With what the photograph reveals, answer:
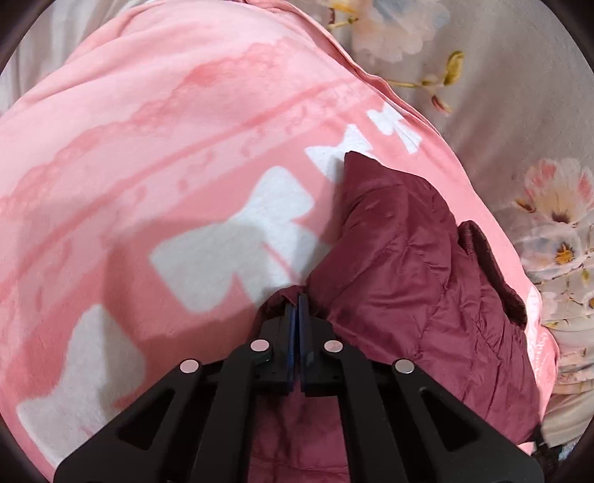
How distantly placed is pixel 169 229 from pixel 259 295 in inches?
2.41

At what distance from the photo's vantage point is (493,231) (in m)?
0.306

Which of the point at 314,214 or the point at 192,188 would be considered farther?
the point at 314,214

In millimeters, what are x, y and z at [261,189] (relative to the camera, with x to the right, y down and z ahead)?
(-24, -35, 150)

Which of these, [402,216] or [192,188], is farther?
[402,216]

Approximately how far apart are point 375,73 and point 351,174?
278mm

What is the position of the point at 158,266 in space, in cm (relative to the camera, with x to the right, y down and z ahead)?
(-6.9, 1.3, 9.9)

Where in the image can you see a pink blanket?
(155, 148)

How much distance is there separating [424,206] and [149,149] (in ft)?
0.776

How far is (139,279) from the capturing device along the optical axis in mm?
91

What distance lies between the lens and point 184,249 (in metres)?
0.109

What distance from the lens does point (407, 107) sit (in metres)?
0.306

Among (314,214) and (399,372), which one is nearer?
(399,372)

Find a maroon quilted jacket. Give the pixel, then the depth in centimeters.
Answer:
[400,267], 13.0 centimeters

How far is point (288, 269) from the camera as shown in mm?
133

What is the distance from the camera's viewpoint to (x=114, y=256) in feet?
0.295

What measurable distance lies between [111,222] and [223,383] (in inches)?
4.16

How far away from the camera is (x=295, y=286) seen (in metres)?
0.126

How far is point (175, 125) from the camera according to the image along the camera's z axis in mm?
146
